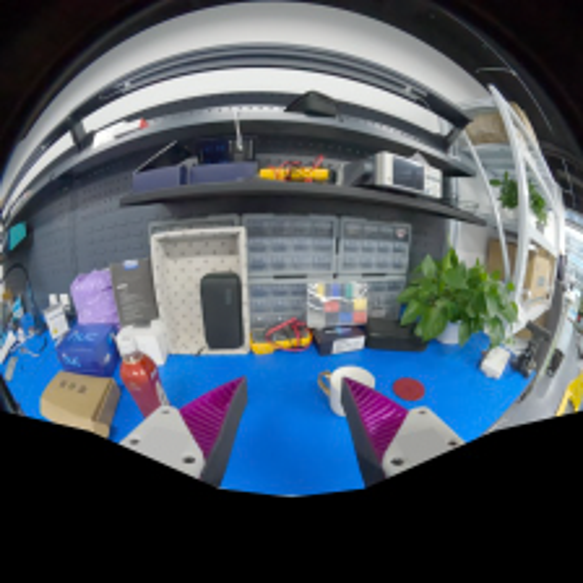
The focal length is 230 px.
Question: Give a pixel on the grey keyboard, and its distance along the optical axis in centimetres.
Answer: I can't find the grey keyboard in this picture.

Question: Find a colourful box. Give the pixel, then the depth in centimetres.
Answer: (x=334, y=305), 67.9 cm

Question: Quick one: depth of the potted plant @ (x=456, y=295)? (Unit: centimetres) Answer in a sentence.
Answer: It's 56.9 cm away.

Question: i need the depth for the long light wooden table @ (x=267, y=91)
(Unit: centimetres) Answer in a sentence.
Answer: The camera can't see the long light wooden table from here.

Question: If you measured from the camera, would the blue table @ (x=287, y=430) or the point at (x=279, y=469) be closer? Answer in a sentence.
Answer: I'd say the point at (x=279, y=469).

